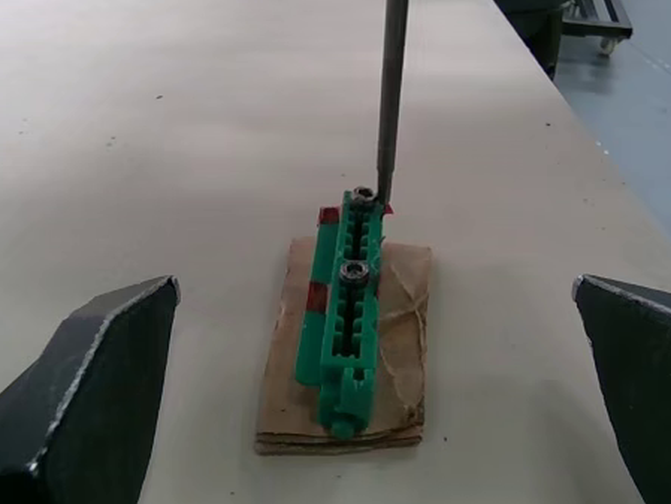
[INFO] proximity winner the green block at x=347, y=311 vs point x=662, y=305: point x=662, y=305
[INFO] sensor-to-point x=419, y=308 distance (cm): 11.3
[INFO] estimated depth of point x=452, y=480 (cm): 9.2
